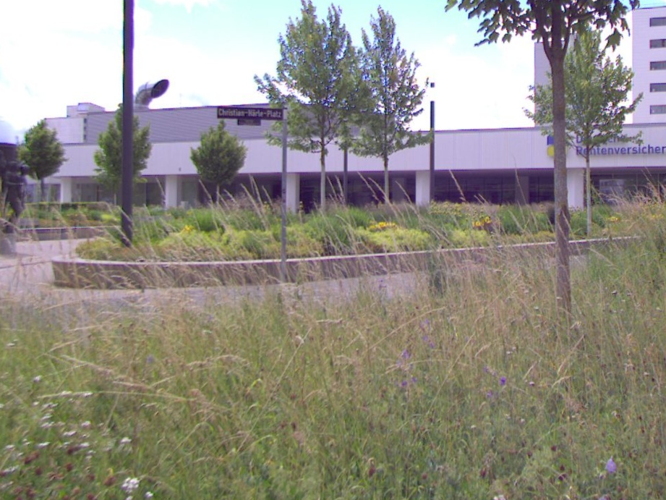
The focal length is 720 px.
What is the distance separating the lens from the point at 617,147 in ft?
130

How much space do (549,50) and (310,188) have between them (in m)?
59.8

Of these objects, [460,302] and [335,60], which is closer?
[460,302]

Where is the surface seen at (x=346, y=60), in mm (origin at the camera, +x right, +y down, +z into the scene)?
(366, -5036, 19624)

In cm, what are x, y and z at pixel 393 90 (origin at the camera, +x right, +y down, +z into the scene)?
(196, -492, 2261)

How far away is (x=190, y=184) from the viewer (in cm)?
5852

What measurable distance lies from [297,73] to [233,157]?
2385 cm

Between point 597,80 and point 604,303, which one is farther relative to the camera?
point 597,80

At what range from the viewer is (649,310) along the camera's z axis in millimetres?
6776

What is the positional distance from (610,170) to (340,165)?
724 inches

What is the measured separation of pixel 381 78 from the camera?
2266cm

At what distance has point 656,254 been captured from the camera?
7.45 metres

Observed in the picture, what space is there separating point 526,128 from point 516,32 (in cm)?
3784

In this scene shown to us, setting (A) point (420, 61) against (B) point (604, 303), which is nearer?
(B) point (604, 303)

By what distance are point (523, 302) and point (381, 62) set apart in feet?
55.4

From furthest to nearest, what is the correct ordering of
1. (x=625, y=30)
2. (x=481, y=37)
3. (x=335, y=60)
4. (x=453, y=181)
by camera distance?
(x=453, y=181), (x=335, y=60), (x=481, y=37), (x=625, y=30)

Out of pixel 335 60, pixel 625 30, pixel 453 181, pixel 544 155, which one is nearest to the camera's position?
pixel 625 30

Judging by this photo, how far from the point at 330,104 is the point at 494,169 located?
28.8 meters

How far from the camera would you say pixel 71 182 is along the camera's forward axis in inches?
2332

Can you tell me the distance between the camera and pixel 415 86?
77.3 ft

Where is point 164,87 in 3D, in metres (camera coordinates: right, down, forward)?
(-15.38, -14.54, 68.21)

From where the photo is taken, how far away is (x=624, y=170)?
4645 centimetres

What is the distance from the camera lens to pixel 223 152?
4250 cm
